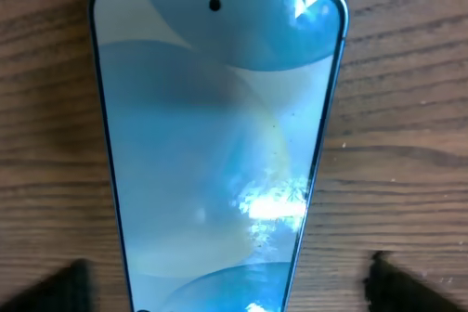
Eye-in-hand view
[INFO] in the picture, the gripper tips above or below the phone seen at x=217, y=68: below
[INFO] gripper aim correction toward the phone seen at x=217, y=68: 0.0 inches to the right and 2.3 inches up
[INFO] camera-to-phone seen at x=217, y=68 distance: 3.5 inches
